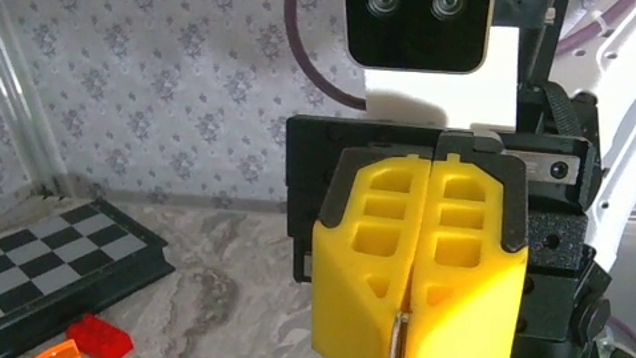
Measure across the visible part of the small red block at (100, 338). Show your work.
Physical size ~ 3.5 cm
Endpoints: (90, 356), (108, 324)
Size in pixels = sqrt((108 - 90)**2 + (356 - 324)**2) = 37 px
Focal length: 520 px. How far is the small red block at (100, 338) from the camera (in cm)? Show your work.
Depth = focal length * physical size / size in pixels = 520 * 3.5 / 37 = 49.2 cm
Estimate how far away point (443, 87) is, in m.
0.17
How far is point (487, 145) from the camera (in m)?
0.15
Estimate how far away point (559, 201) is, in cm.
17.6
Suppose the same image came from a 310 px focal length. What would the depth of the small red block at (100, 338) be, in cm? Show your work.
Depth = focal length * physical size / size in pixels = 310 * 3.5 / 37 = 29.3 cm
